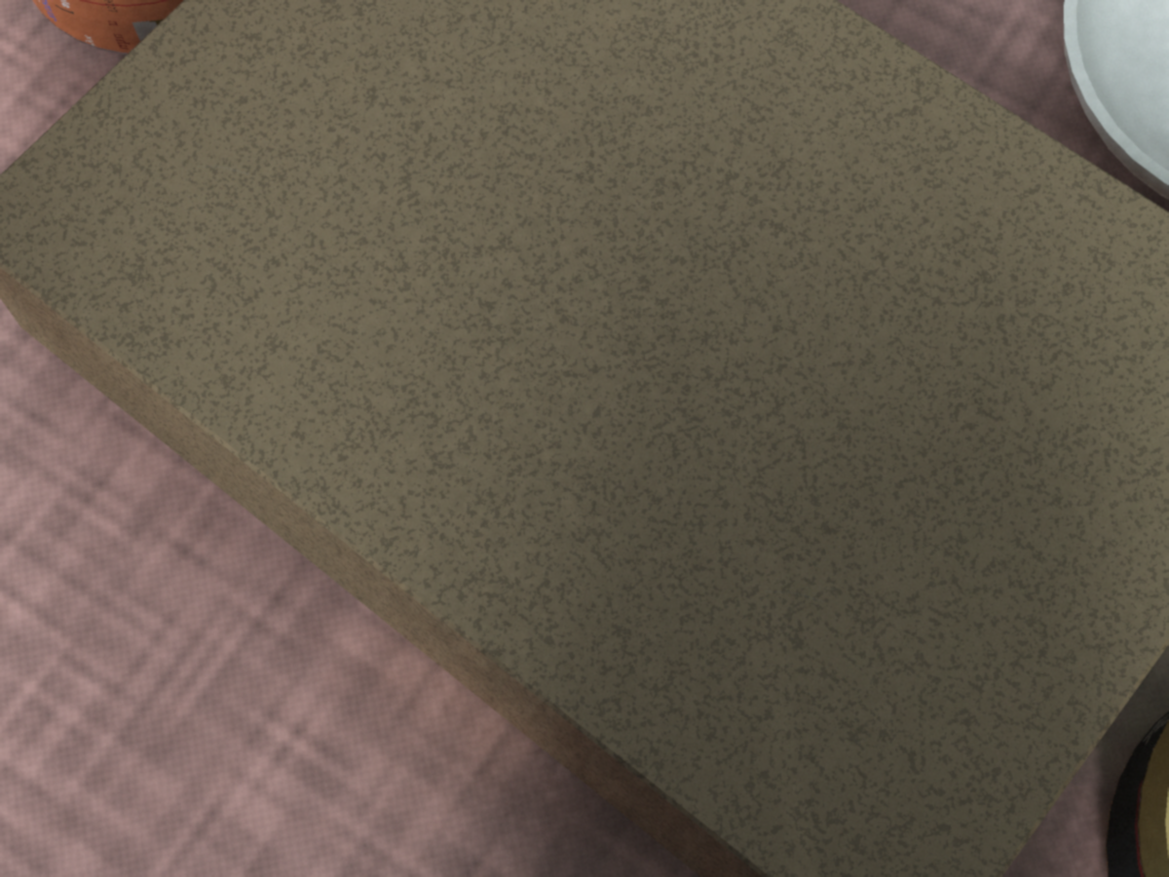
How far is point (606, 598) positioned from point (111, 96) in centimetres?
15.8

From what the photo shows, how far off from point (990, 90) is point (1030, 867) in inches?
7.56

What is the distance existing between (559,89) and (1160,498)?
0.153m

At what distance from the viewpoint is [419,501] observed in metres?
0.361

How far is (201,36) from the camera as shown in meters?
0.404

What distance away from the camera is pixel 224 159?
1.285ft

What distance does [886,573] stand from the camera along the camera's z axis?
13.91 inches

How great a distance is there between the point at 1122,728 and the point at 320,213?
0.675 feet

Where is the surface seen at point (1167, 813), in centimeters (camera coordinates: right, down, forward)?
(11.3, 7.3, 35.2)

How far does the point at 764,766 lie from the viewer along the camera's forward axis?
0.340 m

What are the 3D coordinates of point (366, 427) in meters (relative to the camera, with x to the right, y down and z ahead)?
(-0.044, -0.002, 0.367)

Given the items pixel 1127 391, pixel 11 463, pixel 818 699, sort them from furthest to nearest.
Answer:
pixel 11 463, pixel 1127 391, pixel 818 699

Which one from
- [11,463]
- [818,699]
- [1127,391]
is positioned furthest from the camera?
[11,463]

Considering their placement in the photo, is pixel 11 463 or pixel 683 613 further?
pixel 11 463

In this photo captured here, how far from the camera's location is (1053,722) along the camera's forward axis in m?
0.342

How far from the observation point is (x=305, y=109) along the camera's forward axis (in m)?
0.396

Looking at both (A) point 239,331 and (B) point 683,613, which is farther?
(A) point 239,331

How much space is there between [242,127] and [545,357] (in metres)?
0.087

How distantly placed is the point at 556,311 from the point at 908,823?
0.409ft

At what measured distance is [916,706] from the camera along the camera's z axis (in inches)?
13.52

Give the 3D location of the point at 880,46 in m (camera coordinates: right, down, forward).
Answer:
(0.065, -0.086, 0.399)

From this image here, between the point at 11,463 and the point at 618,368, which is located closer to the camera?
the point at 618,368

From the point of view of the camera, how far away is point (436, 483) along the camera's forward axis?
0.363 metres
